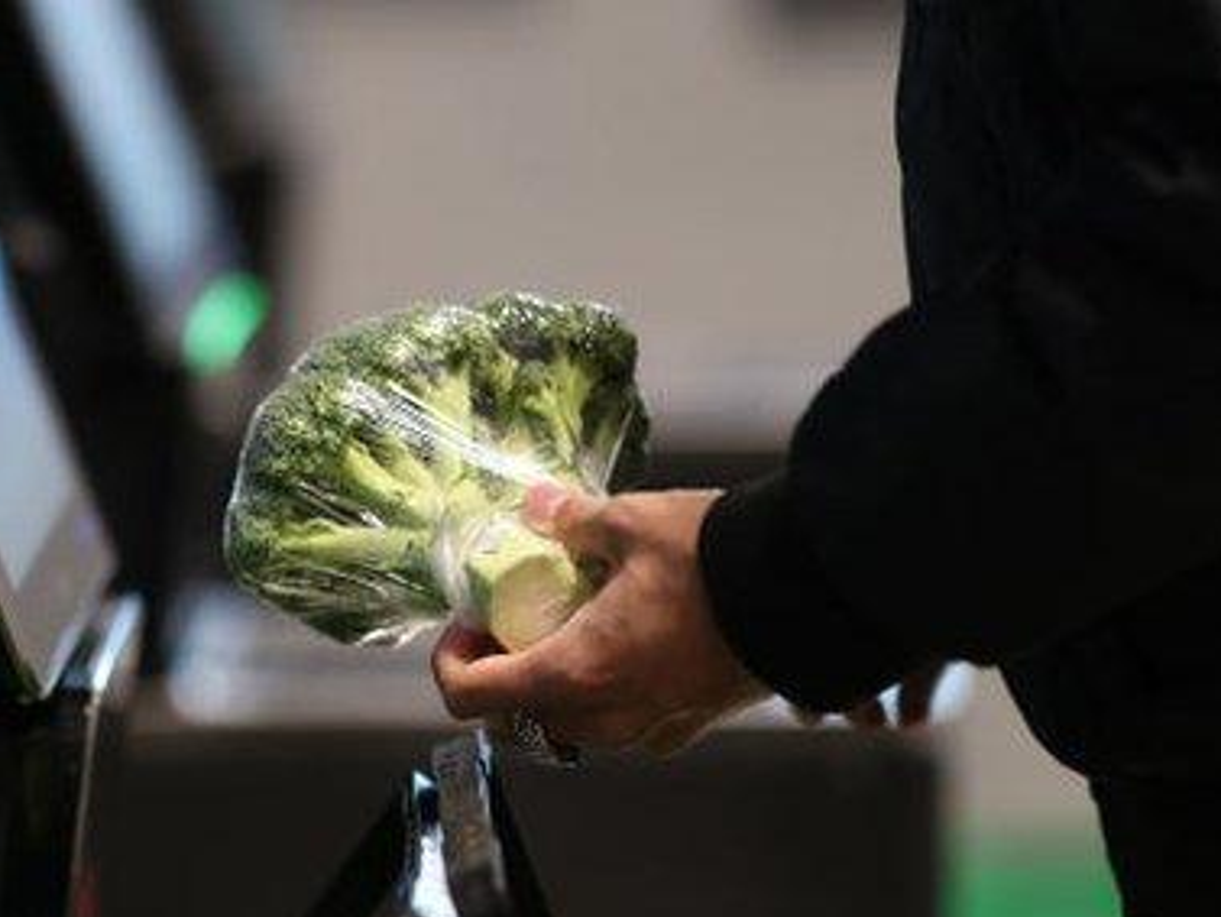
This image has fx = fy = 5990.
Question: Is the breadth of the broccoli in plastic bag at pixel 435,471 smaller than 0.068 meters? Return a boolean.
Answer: false

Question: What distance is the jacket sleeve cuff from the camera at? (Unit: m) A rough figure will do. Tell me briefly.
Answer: The camera sees the jacket sleeve cuff at a depth of 1.9 meters.

